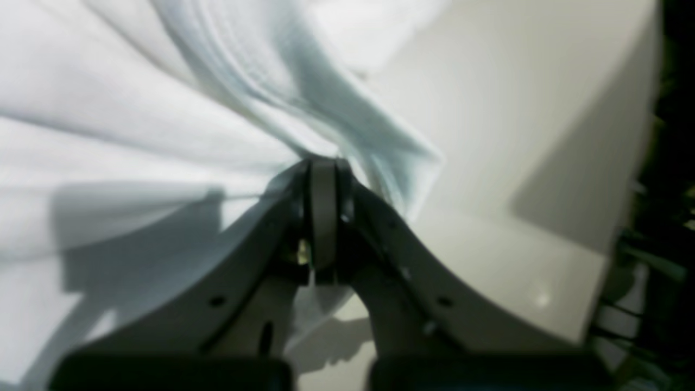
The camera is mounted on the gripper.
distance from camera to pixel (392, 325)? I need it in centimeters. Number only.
7.3
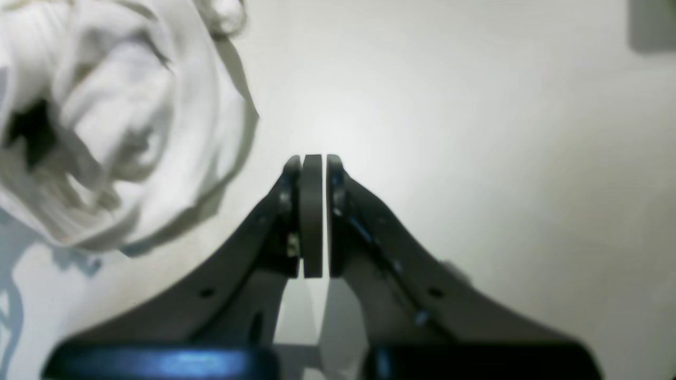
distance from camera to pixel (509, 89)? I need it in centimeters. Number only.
15.5
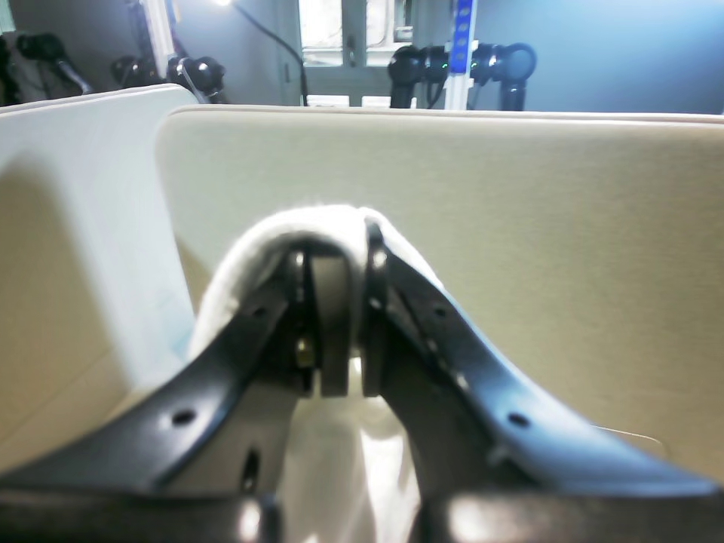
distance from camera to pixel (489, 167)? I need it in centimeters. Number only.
38.6
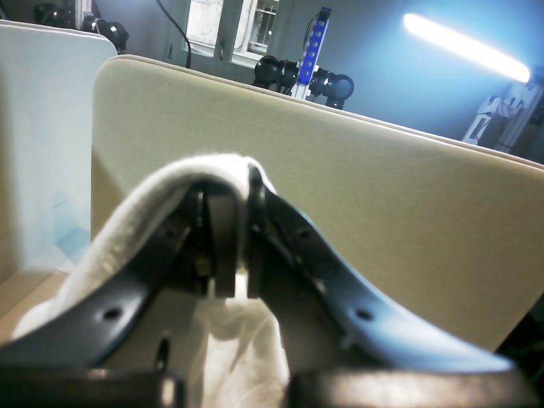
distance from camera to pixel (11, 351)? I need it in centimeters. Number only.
4.7
